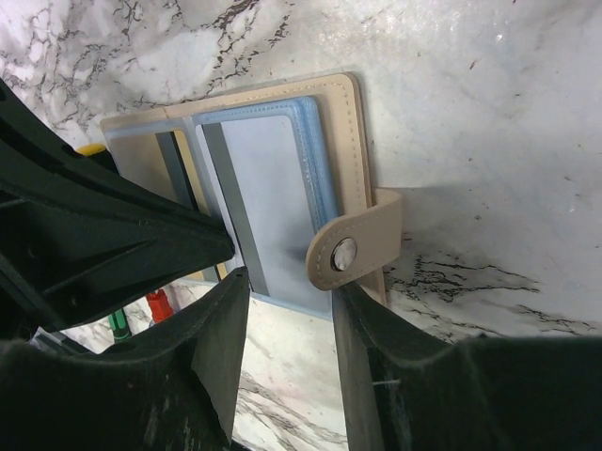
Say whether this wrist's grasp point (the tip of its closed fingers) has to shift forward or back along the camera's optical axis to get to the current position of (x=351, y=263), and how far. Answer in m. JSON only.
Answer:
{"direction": "back", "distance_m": 0.030}

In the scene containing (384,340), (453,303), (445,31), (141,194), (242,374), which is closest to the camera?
(384,340)

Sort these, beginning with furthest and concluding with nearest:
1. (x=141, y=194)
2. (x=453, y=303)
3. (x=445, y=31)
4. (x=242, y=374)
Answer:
(x=242, y=374) → (x=141, y=194) → (x=453, y=303) → (x=445, y=31)

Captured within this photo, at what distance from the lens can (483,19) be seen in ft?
0.310

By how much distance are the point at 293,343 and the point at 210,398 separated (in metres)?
0.120

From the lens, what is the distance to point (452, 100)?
107mm

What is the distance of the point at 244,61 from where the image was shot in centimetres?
14.2

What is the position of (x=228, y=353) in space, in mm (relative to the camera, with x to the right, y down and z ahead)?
(-22, 36, 107)

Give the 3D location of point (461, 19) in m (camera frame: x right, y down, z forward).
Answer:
(0.042, -0.056, 0.097)

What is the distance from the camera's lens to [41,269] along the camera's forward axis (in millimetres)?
150

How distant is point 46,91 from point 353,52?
0.226 meters

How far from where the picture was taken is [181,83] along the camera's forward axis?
16.7 cm

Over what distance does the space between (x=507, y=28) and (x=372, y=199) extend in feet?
0.210

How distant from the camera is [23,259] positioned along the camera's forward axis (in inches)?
5.60

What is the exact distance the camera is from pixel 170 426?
6.5cm

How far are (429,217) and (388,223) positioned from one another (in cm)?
1.5

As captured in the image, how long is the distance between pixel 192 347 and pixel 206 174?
0.349ft

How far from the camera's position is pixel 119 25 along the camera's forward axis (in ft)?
0.569

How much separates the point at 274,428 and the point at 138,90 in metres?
0.238

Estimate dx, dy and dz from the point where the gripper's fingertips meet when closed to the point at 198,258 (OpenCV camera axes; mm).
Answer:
(-44, -5, 25)

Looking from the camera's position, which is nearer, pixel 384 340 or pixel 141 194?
pixel 384 340

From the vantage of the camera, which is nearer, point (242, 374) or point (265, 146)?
point (265, 146)

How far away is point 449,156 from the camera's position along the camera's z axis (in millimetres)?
114

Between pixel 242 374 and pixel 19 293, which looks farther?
pixel 242 374

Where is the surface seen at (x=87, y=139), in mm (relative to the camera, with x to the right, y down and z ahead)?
(-140, -58, 237)

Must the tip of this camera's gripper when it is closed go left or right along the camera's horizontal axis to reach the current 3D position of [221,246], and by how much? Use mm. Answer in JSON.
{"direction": "left", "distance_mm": 33}

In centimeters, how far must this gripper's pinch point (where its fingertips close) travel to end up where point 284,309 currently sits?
5.2
